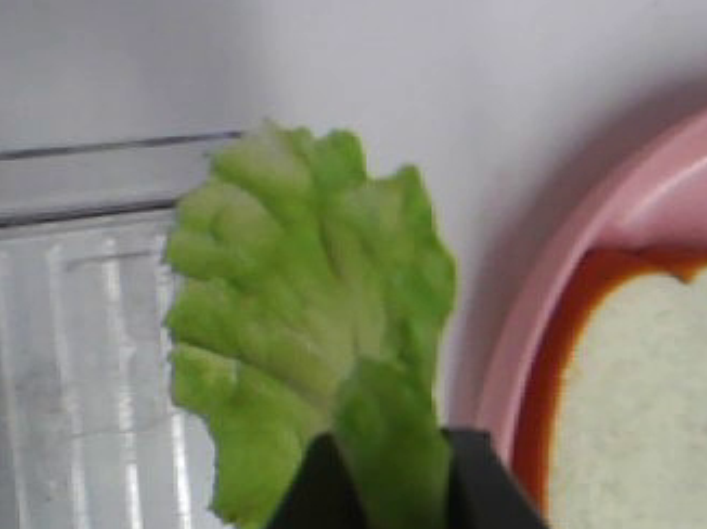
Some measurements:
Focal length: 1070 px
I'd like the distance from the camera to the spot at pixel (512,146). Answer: 10.7 in
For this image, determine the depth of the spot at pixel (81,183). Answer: 9.2 in
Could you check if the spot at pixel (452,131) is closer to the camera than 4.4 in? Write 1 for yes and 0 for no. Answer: 0
